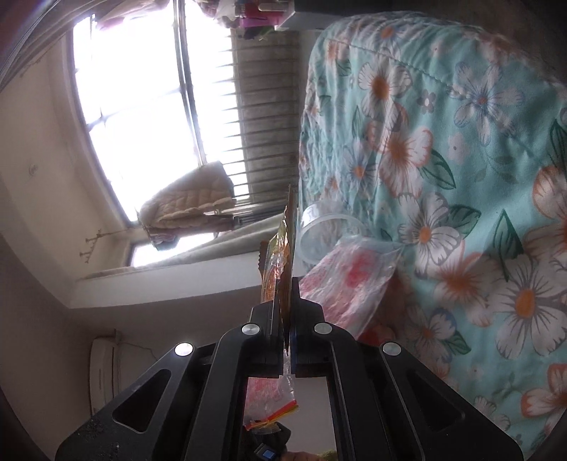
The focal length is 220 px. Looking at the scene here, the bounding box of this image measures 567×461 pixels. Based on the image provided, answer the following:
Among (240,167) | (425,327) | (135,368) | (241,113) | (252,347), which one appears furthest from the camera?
(240,167)

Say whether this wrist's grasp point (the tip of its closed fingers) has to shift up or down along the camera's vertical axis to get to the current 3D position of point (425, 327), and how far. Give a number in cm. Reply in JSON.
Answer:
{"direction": "down", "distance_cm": 3.4}

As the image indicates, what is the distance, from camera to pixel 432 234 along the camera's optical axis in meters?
0.114

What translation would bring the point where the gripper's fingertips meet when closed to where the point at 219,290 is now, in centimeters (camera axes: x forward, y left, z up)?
(122.3, 45.2, -33.3)

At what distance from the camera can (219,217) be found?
1811mm

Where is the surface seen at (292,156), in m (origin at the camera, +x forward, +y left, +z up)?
(2.453, -0.044, 0.915)

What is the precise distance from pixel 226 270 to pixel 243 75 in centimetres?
182.4

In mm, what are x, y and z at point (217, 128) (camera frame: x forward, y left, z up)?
(2019, 745, 1109)

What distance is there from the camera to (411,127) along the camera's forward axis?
4.13 inches

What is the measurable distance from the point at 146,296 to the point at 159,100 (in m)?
1.802

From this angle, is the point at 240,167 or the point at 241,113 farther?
the point at 240,167

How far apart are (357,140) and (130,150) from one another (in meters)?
2.497

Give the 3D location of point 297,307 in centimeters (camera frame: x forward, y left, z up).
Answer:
(9.4, -0.4, -3.3)

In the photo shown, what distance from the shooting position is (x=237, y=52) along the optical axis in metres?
1.499

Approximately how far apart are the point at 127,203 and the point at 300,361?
9.234 ft

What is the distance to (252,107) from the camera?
1970 mm

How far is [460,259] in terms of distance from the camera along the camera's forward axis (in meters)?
0.092

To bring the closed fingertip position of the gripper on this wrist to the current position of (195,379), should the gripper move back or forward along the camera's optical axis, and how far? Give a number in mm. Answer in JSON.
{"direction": "back", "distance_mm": 72}

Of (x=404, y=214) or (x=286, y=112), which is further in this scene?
(x=286, y=112)

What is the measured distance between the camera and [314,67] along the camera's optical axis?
0.586 feet

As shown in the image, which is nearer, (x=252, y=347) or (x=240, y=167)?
(x=252, y=347)

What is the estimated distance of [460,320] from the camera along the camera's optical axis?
9.8cm

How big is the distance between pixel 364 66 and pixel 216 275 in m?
1.520

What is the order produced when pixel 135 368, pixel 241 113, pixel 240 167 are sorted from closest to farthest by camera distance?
pixel 135 368
pixel 241 113
pixel 240 167

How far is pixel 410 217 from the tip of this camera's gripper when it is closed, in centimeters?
9.4

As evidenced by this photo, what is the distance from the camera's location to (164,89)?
151.5 cm

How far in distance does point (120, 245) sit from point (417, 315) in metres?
2.883
